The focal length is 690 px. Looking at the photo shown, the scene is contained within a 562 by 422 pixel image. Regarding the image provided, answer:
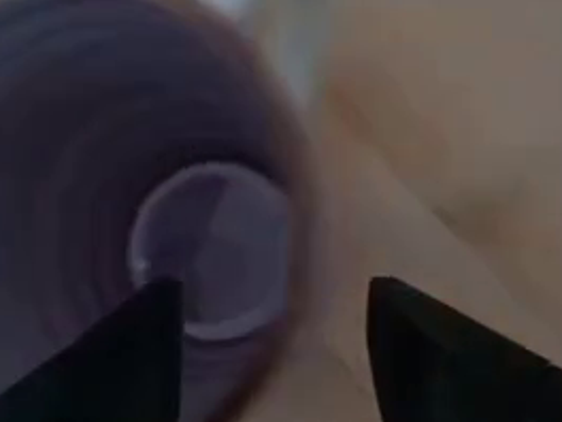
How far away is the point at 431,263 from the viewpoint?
193mm

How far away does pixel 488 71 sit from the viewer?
0.20 meters

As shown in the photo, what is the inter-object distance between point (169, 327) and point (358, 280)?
0.371ft

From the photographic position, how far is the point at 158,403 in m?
0.08

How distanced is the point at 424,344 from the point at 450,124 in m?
0.12

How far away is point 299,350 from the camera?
19.7cm

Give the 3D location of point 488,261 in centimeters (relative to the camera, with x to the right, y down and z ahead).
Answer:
(5.5, 1.3, 19.0)

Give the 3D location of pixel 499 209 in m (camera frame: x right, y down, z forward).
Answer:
(0.058, 0.000, 0.191)

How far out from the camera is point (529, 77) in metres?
0.19

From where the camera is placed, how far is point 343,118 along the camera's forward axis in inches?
8.00

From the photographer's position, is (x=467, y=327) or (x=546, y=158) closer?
(x=467, y=327)

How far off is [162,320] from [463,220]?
12.3 cm

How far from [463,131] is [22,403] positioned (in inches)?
6.15

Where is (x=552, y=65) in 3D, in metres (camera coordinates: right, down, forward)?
(0.073, -0.040, 0.192)

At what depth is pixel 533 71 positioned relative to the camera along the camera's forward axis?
19.3 cm

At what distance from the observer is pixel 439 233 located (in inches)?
7.63

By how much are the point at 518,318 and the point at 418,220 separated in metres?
0.04

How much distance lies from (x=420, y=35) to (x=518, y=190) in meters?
0.05

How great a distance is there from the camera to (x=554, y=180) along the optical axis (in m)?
0.19
